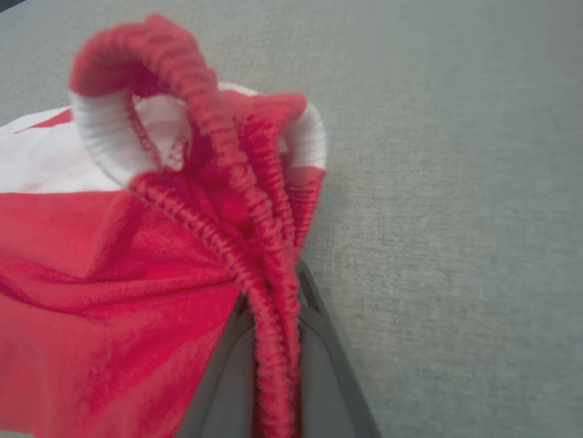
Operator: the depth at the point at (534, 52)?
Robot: Roughly 114mm from the viewpoint.
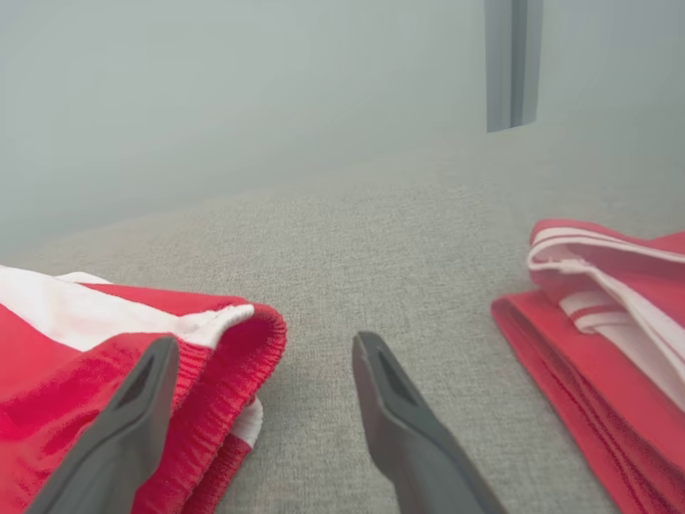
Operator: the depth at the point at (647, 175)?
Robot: Roughly 246mm from the viewpoint.
